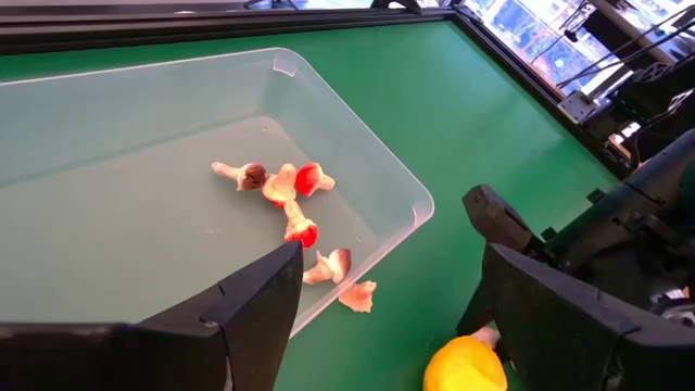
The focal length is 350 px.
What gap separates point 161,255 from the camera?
22.0 cm

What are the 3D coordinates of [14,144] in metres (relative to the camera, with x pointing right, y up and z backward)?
(-0.198, 0.032, -0.206)

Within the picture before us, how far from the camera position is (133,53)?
307 millimetres

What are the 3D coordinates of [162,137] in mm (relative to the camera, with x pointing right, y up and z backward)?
(-142, 47, -264)

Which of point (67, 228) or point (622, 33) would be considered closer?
point (67, 228)

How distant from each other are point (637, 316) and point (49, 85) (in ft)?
0.859

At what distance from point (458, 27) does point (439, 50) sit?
0.167m

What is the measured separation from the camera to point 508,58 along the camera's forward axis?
0.715 metres

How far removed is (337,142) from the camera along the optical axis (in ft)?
0.975

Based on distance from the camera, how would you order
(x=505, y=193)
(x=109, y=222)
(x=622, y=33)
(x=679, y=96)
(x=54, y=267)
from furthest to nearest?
(x=622, y=33), (x=679, y=96), (x=505, y=193), (x=109, y=222), (x=54, y=267)

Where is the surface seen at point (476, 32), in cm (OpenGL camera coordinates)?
(25.6, 34.0, -71.1)

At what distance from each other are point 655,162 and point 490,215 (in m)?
0.104

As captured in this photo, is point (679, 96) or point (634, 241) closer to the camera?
point (634, 241)

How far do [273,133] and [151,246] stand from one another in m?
0.144

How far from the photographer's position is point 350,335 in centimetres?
24.6

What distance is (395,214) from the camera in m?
0.287

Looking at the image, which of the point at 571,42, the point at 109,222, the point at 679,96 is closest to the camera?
the point at 109,222

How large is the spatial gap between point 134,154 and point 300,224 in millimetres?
128

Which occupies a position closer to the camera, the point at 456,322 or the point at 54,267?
the point at 54,267

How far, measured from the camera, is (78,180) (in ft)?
0.731

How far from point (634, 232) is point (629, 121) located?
1.798 feet

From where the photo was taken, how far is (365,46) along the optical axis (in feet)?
1.625

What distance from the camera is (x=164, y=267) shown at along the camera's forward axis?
21.7 cm
